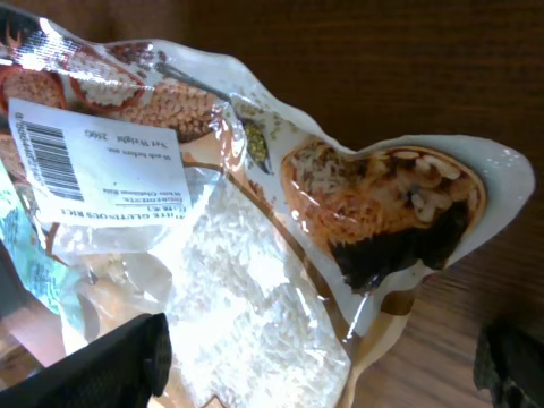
With respect to the fingers, the label near x=103, y=164 is located on the left.
With respect to the fingers, the bag near x=214, y=219 is located on the left.
With respect to the fingers, the barcode near x=45, y=136 is located on the left.
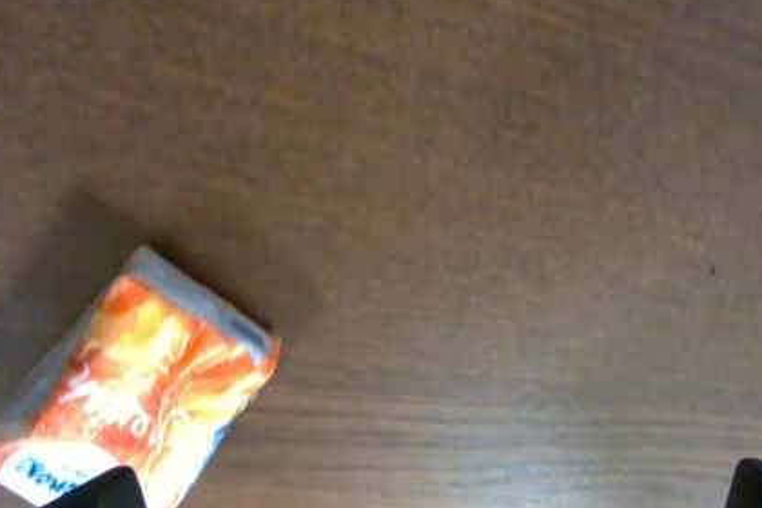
With respect to the fingers, the label near x=49, y=467 is located on the left.
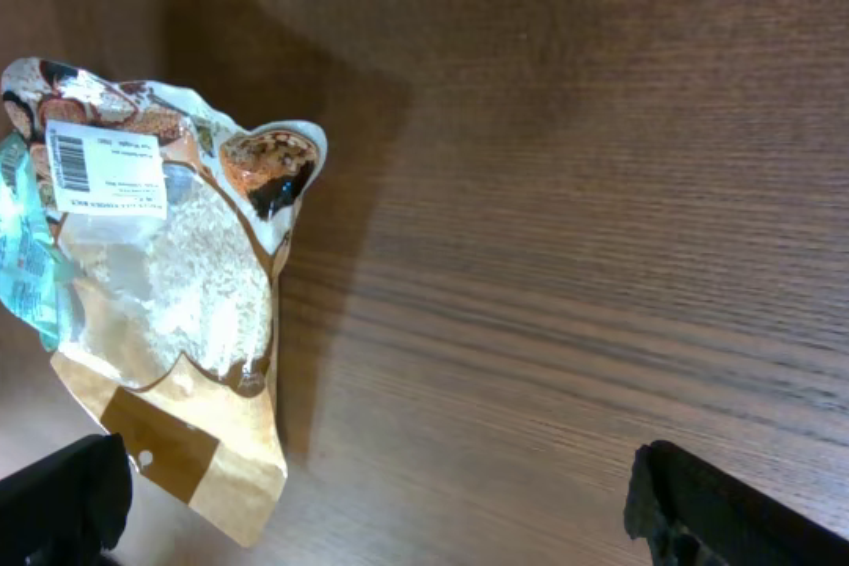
With respect to the fingers, the label near x=104, y=159 is located on the left.
